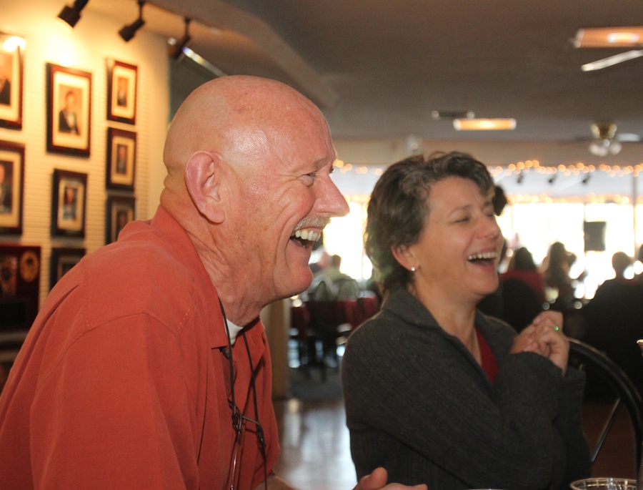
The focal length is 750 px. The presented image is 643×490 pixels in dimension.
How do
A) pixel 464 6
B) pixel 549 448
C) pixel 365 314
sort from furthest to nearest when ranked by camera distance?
pixel 365 314
pixel 464 6
pixel 549 448

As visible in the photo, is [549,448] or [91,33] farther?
[91,33]

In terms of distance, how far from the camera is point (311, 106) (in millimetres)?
1282

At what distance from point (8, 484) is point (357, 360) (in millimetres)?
990

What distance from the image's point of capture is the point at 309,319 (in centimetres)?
975

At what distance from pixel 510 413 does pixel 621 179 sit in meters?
16.2

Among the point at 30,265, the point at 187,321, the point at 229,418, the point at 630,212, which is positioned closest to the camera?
the point at 187,321

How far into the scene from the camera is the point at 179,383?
96 centimetres

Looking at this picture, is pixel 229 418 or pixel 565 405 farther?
pixel 565 405

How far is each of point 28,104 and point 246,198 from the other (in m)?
3.05

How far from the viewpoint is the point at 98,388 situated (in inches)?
35.2

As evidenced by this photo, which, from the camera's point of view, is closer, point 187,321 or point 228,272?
point 187,321

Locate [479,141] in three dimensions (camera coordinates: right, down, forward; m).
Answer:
(2.59, -1.69, 12.31)

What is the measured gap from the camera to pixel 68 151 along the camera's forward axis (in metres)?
4.12

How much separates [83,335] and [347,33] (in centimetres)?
569

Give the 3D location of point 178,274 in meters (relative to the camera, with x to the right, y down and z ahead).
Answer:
(-0.20, 0.04, 1.06)

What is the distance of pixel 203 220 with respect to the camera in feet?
4.04

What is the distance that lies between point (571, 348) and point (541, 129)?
9.61m

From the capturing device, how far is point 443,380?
1780mm

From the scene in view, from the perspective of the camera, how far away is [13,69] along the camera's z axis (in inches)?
146

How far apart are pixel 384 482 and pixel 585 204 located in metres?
18.4

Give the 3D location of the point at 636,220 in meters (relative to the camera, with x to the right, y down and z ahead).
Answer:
(7.29, -0.56, 17.33)

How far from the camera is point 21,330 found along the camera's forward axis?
3854 mm
